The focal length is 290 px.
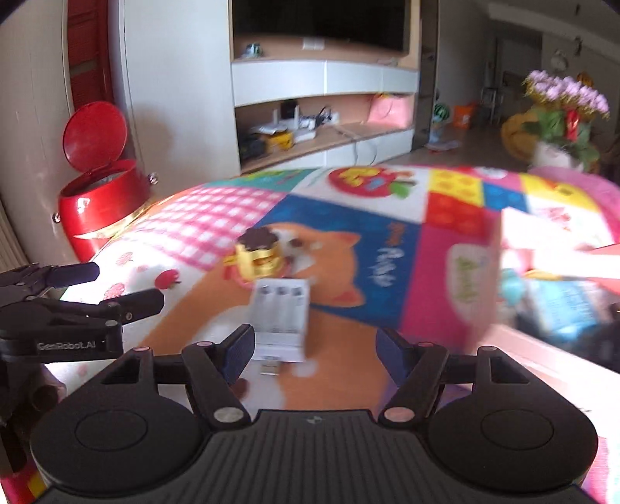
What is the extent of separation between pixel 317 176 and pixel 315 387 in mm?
357

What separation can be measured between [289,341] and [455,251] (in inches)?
9.00

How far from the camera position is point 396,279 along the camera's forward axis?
0.281m

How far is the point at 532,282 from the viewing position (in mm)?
218

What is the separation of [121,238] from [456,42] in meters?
4.331

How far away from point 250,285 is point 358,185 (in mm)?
252

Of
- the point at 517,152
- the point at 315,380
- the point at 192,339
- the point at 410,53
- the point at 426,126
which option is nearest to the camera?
the point at 315,380

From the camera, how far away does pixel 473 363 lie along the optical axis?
0.079 metres

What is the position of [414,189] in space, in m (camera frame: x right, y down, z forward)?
(0.159, -0.114, 0.428)

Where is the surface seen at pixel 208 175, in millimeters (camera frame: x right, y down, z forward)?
(-447, -364, 1131)

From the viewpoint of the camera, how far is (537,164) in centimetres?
89.1

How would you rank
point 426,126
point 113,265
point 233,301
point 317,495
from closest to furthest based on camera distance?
point 317,495, point 233,301, point 113,265, point 426,126

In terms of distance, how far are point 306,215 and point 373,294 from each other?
0.158 metres

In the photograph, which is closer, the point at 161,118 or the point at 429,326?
the point at 429,326

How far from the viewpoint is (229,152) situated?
1149mm

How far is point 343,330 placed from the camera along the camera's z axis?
0.232 m

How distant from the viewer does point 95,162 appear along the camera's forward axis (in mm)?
569

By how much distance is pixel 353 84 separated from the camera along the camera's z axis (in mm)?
1498

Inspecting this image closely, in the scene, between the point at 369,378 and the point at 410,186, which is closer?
the point at 369,378

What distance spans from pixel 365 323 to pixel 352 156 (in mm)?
1671

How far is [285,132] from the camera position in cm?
145.6

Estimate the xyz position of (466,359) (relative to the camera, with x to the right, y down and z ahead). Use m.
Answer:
(0.050, 0.032, 0.082)

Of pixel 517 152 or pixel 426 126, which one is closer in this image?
pixel 517 152
